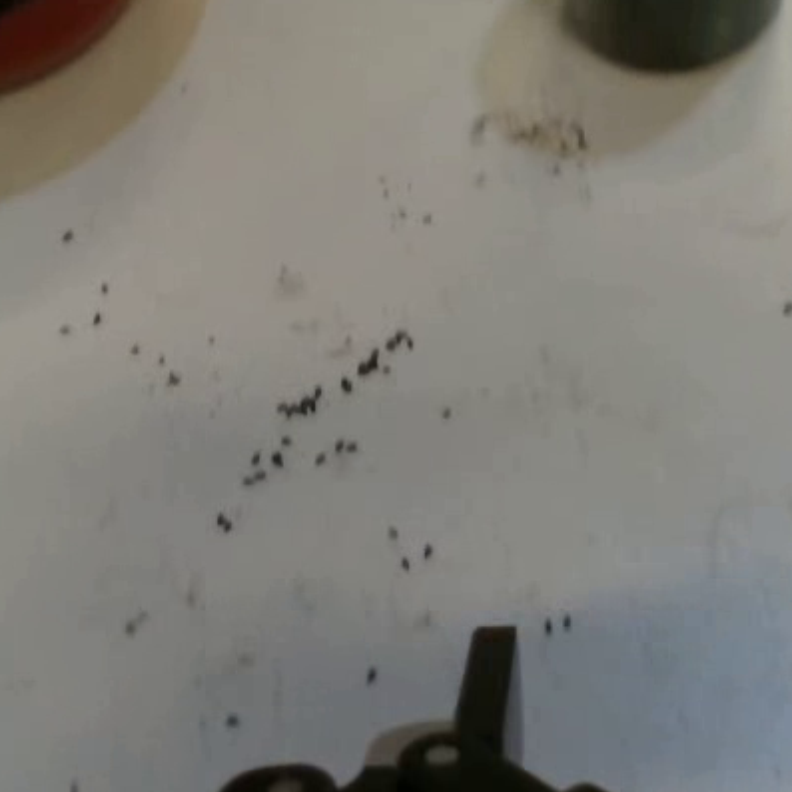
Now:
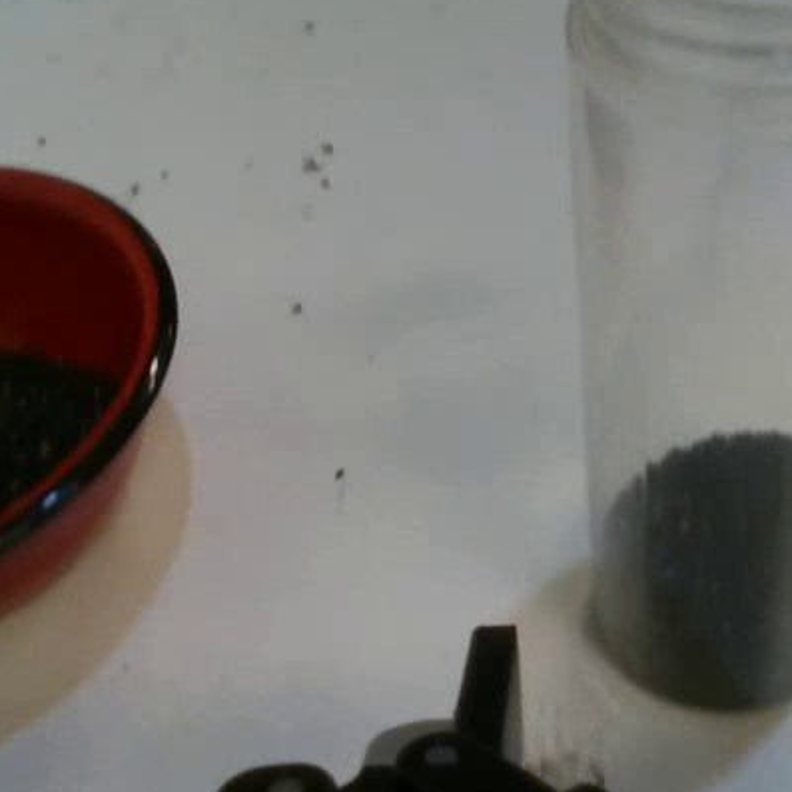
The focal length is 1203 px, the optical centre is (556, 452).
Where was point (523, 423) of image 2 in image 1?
out of view
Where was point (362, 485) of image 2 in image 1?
out of view
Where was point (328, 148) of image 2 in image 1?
out of view
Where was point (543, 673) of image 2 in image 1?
[528, 62]
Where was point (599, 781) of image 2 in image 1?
[579, 137]
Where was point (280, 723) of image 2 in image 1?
[316, 123]
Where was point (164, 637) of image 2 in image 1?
[207, 68]
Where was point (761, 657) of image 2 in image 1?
[703, 9]
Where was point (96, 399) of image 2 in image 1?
out of view
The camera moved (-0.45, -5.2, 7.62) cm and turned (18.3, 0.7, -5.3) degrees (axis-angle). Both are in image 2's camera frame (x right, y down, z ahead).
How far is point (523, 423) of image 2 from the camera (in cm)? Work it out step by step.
Same point in image 1: out of view, so can't triangulate
Depth: about 35.0 cm
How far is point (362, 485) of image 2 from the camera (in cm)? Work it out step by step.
Same point in image 1: out of view, so can't triangulate
Depth: about 33.9 cm
